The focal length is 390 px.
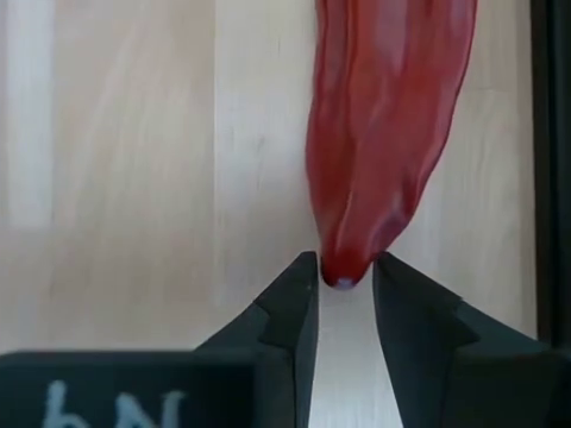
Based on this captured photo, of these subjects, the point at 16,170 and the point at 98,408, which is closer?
the point at 98,408

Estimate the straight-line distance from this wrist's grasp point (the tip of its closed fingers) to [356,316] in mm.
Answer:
14

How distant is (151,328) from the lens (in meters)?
0.112

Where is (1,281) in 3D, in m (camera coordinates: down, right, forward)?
(0.019, -0.080, 0.111)

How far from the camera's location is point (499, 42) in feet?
0.375

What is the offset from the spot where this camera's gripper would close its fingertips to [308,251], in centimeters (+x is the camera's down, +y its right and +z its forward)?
(-0.8, -0.8, 0.5)

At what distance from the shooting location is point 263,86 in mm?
115

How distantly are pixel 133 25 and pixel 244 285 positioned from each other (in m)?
0.083

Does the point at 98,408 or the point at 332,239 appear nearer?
the point at 98,408

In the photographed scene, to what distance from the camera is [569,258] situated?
11.0cm

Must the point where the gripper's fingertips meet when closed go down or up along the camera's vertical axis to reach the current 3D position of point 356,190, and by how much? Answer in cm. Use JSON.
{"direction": "up", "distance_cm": 2.5}

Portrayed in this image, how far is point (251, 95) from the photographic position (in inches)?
4.50

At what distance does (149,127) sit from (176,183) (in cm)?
1.8

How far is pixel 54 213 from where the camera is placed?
112 millimetres

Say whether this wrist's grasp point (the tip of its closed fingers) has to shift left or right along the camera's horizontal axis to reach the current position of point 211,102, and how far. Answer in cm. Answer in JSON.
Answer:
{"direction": "left", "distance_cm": 3.7}

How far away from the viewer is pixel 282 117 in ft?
0.375

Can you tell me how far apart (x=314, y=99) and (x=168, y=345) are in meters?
0.082

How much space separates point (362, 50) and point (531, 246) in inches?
3.07

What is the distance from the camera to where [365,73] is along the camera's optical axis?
100 millimetres

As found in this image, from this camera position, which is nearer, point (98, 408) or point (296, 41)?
point (98, 408)

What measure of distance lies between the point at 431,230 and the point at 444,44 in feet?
0.170

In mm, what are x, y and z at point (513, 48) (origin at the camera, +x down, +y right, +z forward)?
(-51, 70, 114)

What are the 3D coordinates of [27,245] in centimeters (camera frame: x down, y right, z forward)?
(0.9, -7.3, 11.1)

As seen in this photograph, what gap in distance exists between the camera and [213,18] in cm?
11.5

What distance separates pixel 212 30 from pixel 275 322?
8.9 cm
